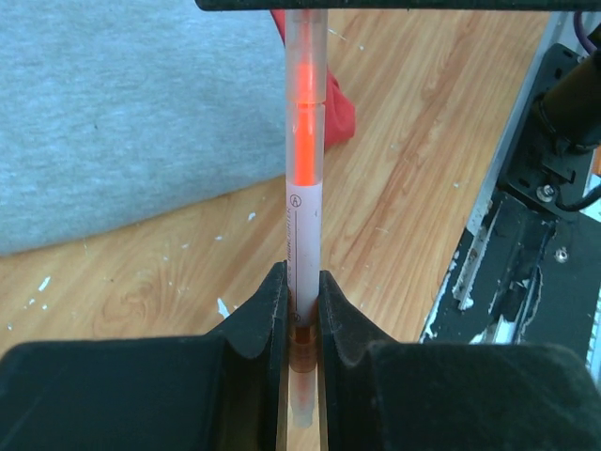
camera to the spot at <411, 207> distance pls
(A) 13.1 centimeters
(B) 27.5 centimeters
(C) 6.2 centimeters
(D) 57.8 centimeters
(B)
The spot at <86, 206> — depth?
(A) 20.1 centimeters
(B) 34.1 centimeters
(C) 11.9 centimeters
(A)
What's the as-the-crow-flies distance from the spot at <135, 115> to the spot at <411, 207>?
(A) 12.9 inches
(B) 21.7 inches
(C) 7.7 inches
(C)
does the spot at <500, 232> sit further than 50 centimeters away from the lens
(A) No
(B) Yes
(A)
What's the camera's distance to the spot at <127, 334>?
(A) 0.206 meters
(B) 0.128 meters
(A)
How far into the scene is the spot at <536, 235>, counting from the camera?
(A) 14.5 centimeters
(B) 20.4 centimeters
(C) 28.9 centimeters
(C)
